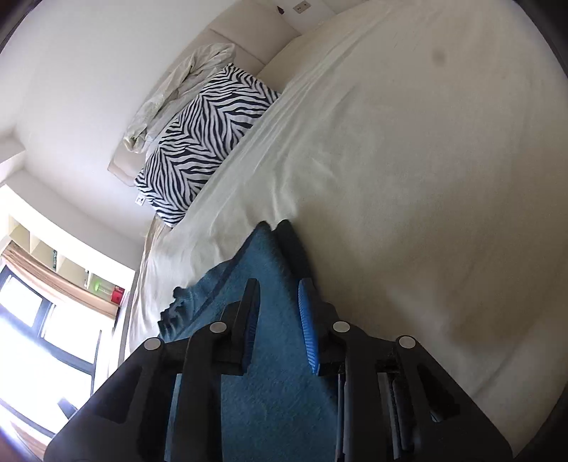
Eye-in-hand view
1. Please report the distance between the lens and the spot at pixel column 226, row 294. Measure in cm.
21.2 centimeters
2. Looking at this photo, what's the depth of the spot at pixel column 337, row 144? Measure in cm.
20.3 centimeters
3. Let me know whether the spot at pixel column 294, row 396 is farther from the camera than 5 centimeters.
yes
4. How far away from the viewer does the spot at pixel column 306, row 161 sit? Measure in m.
0.231 meters
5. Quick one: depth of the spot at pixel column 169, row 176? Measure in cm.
61.2 centimeters
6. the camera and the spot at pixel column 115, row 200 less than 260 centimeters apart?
yes
